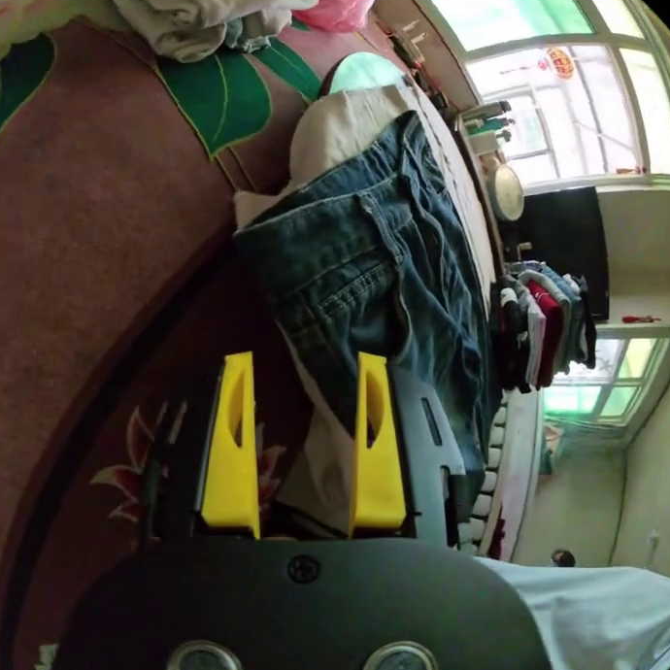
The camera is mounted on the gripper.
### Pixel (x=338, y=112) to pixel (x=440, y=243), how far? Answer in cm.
Approx. 20.5 centimetres

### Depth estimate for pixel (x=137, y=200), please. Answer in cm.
Approx. 16.9 centimetres

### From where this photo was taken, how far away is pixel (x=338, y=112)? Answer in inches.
Approx. 9.4 inches

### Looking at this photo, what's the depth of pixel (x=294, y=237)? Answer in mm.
Approx. 187 millimetres

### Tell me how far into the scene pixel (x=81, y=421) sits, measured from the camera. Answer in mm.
Approx. 130 millimetres

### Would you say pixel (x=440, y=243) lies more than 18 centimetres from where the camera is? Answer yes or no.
Yes

